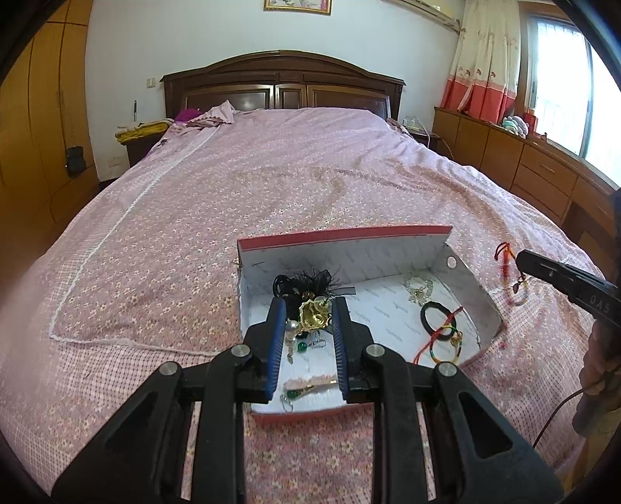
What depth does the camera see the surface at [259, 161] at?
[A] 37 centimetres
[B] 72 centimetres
[B] 72 centimetres
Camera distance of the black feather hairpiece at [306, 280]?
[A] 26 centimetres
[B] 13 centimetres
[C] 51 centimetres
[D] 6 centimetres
[A] 26 centimetres
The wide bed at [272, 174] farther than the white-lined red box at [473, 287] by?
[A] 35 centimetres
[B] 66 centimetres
[A] 35 centimetres
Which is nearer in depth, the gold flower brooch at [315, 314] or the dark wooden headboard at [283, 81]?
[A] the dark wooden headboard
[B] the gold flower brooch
[B] the gold flower brooch
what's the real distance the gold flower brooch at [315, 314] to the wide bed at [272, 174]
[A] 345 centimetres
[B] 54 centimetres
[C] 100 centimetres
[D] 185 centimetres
[B] 54 centimetres
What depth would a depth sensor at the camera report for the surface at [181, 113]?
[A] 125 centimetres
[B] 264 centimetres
[A] 125 centimetres
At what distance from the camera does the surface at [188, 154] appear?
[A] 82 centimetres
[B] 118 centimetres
[A] 82 centimetres
